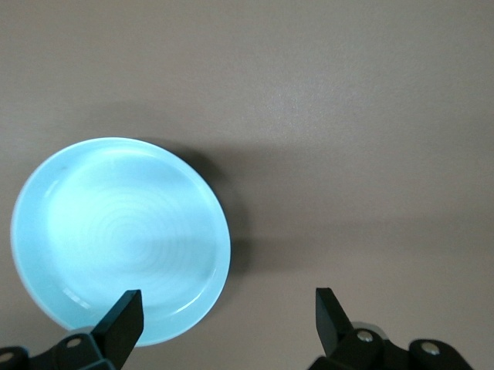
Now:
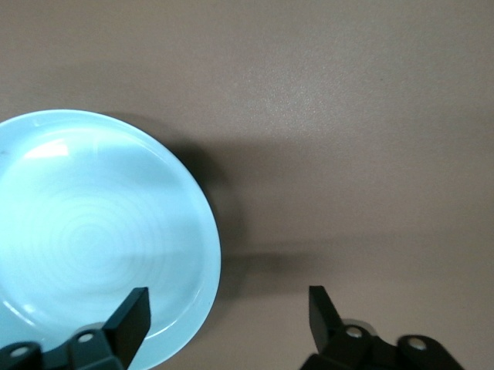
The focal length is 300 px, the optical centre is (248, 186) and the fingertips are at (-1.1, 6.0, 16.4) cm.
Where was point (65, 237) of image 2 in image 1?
[104, 228]
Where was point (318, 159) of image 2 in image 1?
[315, 159]
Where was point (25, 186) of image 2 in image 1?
[77, 191]
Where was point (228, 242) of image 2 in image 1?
[235, 231]
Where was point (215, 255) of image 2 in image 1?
[225, 242]
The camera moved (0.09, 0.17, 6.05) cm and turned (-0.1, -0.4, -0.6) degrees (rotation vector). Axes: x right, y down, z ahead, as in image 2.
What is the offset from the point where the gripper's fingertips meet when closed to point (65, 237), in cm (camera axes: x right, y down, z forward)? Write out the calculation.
Match in image 1: (104, 228)
Lens distortion: small
With the camera's turn undone = (104, 228) rotated by (0.1, 0.4, 0.6) degrees = (106, 226)
Disparity in x = 106 - 65 = 41 px
Pixels from centre = 106 - 248 = -142 px
Depth = (focal length × move right - pixels from centre × move ahead) / disparity = (300 × 0.09 - (-142) × 6.05) / 41 = (27 - (-859.1)) / 41 = 886.1 / 41 = 21.6 cm
Right of the camera ≈ -13.3 cm
Down from the camera ≈ 3.8 cm
From the fingertips = (right, down, depth) - fingertips = (-13.3, 3.8, 21.6) - (-1.1, 6.0, 16.4) = (-12.2, -2.2, 5.2) cm
Is that point where the fingertips would close? no
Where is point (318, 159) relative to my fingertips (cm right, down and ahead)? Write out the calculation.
Match in image 1: (315, 159)
Lens distortion: small
With the camera's turn undone = (315, 159) rotated by (0.1, 0.4, 0.6) degrees = (317, 159)
Disparity in x = 317 - 318 = -1 px, too small to triangulate
Estimated depth ≈ 19.4 cm
Right of the camera = (x - centre x) × depth / focal length = (318 - 248) × 19.4 / 300 = 4.5 cm
Down from the camera = (y - centre y) × depth / focal length = (159 - 186) × 19.4 / 300 = -1.7 cm
From the fingertips = (right, down, depth) - fingertips = (4.5, -1.7, 19.4) - (-1.1, 6.0, 16.4) = (5.6, -7.7, 3.0) cm
Is that point where the fingertips would close? no
